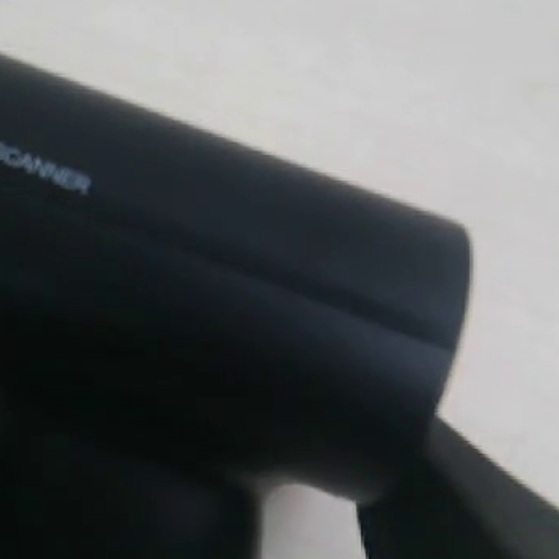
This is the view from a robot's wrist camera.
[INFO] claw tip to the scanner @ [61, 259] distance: 1.7 inches.
